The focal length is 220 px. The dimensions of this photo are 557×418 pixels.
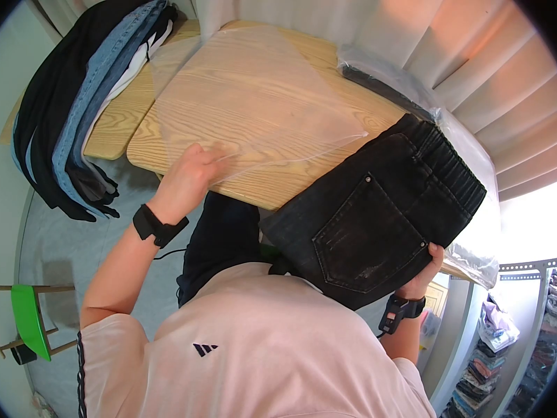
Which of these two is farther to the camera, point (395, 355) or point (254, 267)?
point (254, 267)

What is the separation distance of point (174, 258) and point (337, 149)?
949 mm

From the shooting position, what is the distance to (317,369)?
0.156m

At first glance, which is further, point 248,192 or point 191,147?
point 248,192

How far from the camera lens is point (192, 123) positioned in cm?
38.2

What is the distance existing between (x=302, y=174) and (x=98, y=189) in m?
0.546

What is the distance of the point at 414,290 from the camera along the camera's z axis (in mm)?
287

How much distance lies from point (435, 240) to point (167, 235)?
0.401 m

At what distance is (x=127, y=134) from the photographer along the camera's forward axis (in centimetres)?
36.6

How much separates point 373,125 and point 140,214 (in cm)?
50.0

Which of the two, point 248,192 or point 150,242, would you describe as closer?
point 150,242

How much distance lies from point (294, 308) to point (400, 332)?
0.223m

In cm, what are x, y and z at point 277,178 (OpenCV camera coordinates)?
(-0.1, -5.4, 37.9)

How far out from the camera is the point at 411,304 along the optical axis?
0.920 feet

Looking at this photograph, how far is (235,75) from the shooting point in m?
0.429

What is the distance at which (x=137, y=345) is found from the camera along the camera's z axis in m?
0.163

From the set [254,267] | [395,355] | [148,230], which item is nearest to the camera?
[148,230]

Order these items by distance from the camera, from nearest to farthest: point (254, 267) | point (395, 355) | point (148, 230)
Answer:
1. point (148, 230)
2. point (395, 355)
3. point (254, 267)

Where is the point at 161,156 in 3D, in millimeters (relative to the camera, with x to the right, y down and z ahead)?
(-221, -102, 356)

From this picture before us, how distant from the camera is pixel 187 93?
400mm

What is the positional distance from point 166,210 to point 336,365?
0.278 meters

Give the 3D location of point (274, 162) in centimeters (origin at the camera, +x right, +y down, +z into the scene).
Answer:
(-0.7, -8.5, 38.4)

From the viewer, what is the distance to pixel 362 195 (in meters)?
0.270
